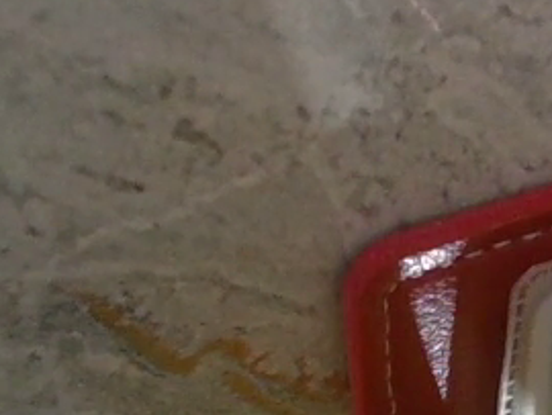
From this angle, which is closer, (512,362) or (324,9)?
(324,9)

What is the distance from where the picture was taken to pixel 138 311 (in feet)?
0.223

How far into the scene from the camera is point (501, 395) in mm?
83

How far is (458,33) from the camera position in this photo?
63 mm

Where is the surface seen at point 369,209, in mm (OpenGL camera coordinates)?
(8, 0, -70)

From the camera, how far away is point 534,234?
0.245ft

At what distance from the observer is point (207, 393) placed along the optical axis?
0.247 ft

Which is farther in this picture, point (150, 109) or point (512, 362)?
point (512, 362)

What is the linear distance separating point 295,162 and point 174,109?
11 mm

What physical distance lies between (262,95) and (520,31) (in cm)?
2.2

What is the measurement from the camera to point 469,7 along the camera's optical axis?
6.2cm

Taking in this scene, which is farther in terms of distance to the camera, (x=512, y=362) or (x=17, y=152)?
(x=512, y=362)

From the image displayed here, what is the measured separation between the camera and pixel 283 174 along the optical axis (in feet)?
0.214

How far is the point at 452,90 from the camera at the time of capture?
6.5 cm

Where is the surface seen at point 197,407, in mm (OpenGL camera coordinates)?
(-7, -18, -76)

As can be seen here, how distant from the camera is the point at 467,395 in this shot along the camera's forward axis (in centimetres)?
8.2

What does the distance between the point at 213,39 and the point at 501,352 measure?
0.147 feet

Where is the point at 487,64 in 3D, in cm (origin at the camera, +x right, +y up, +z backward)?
(1.8, 1.2, -6.5)

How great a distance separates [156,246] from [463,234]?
0.027m
